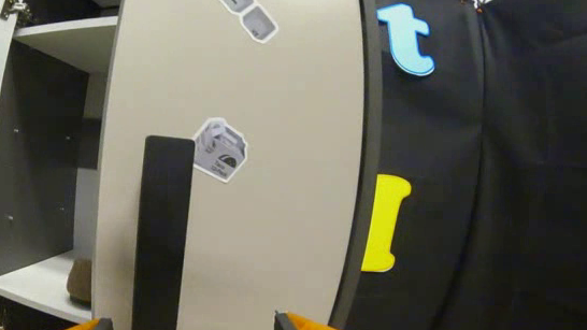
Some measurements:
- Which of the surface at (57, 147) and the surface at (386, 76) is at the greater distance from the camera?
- The surface at (386, 76).
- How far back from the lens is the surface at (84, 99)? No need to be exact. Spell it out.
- Sixty-two centimetres.
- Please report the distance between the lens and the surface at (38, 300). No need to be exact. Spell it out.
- Thirty-five centimetres.
